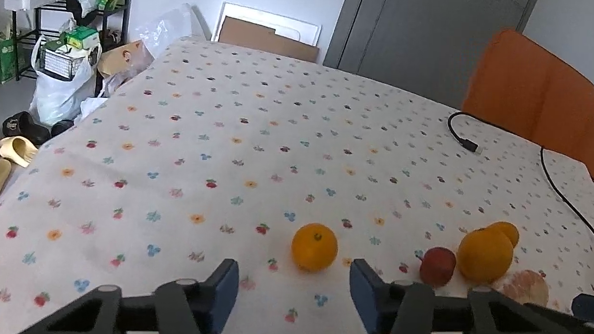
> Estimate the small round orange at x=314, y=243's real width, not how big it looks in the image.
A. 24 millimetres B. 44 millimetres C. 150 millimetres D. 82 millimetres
A
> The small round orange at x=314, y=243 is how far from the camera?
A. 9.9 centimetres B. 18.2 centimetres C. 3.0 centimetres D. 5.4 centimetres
B
